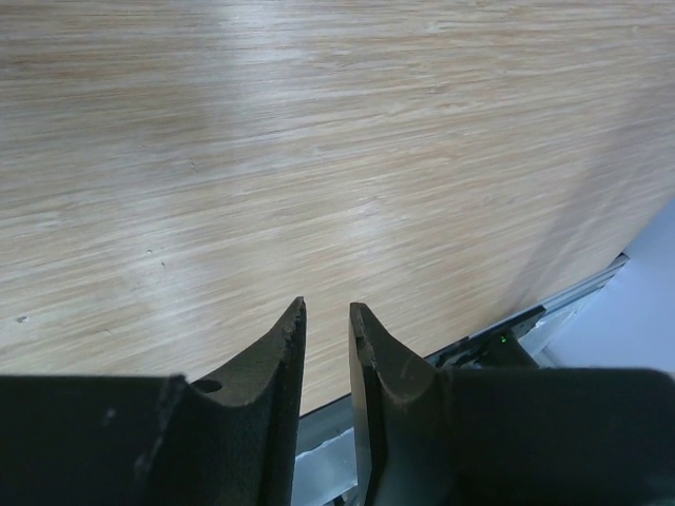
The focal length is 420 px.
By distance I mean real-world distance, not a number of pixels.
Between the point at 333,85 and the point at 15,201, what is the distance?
12.0 cm

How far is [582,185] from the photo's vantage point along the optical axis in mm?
365

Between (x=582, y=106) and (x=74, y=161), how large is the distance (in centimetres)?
29.3

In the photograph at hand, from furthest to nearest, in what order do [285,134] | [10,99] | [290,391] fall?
[285,134] → [10,99] → [290,391]

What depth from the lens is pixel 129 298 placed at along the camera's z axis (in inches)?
7.52

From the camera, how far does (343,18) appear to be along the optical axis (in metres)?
0.147

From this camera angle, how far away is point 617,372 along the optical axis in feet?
0.113

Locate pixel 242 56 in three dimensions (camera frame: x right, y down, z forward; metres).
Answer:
(-0.033, -0.067, 0.139)

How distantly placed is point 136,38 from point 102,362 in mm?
164

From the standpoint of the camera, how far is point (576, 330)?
0.811 m

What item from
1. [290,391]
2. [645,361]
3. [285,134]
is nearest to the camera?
[290,391]

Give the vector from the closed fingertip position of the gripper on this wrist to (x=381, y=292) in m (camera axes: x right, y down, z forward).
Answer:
(0.036, 0.010, 0.167)

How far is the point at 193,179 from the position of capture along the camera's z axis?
163mm

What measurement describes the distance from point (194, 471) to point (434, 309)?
37.8 cm

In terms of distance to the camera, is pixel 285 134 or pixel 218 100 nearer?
pixel 218 100

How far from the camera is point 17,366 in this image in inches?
7.33

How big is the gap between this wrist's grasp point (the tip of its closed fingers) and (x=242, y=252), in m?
0.076

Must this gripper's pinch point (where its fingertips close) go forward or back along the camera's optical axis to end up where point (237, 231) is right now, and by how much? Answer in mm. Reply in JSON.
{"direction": "forward", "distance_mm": 46}

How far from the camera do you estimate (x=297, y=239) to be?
0.222 metres

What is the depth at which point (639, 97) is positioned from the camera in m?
0.303

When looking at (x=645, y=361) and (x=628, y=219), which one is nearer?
(x=628, y=219)

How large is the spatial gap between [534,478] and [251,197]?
170 mm

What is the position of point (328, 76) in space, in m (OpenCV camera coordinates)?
(-0.004, -0.070, 0.161)

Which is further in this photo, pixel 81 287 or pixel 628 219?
pixel 628 219

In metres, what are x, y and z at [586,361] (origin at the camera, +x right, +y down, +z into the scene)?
(0.491, 0.209, 0.810)

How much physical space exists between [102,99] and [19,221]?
54 millimetres

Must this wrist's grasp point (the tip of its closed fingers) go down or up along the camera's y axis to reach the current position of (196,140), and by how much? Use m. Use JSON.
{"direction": "up", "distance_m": 0.061}
